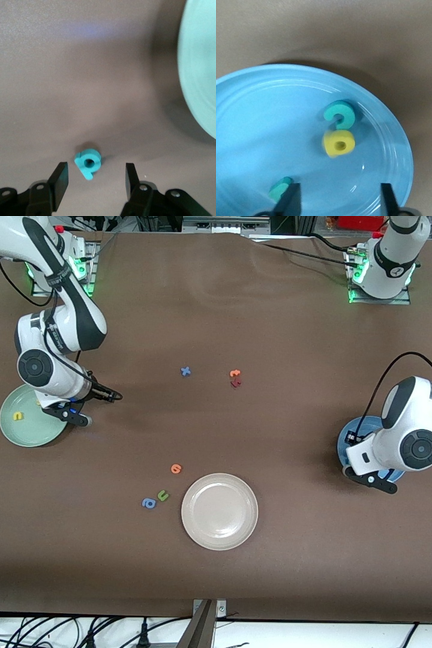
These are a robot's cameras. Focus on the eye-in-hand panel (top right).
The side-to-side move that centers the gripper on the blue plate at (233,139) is 4 in left.
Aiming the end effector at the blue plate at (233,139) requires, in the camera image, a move up.
